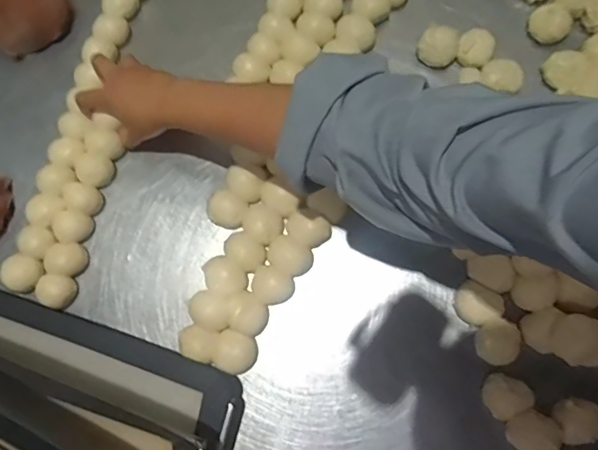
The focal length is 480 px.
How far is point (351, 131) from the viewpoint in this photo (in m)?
0.332

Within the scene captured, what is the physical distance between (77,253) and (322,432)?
0.327 metres

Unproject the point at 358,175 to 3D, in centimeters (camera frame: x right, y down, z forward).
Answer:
(4.2, -3.7, 35.1)

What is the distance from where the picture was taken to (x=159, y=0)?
610mm

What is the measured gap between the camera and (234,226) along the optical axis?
20.82 inches

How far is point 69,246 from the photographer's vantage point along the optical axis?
0.528m

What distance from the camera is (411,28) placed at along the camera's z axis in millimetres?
581

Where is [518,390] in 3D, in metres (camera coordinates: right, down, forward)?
(0.200, 0.152, 0.466)

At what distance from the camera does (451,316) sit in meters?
0.505

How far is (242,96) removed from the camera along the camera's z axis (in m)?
0.418

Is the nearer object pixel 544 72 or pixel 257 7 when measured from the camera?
pixel 544 72

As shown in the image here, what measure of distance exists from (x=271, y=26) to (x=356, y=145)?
11.98 inches

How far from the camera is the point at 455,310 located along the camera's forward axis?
0.501m

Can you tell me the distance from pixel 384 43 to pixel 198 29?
9.48 inches

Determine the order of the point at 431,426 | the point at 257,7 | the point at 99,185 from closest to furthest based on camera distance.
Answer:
1. the point at 431,426
2. the point at 99,185
3. the point at 257,7

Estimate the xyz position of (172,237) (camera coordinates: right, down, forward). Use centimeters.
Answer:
(-14.7, 1.4, 54.1)

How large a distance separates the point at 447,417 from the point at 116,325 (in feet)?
1.186

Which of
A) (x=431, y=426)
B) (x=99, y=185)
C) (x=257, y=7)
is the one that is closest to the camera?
(x=431, y=426)

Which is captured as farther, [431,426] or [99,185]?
[99,185]

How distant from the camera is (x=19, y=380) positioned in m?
0.398

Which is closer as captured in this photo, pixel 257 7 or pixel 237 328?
pixel 237 328

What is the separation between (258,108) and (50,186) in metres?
0.288

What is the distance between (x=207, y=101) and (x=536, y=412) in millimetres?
411
